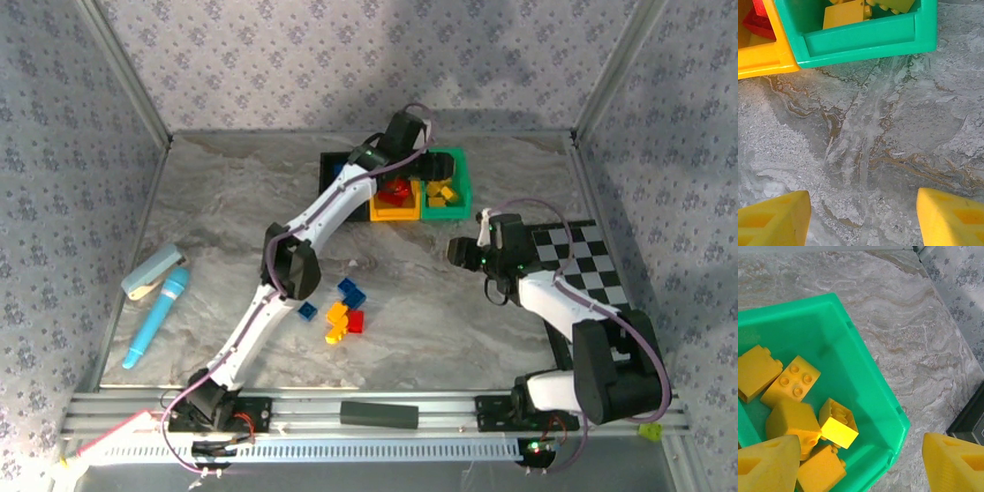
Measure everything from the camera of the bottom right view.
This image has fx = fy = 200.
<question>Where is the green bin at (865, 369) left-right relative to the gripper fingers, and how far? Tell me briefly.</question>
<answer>Looks like 5 millimeters to the right.</answer>
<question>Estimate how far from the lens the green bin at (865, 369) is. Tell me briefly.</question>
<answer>About 183 millimeters.</answer>
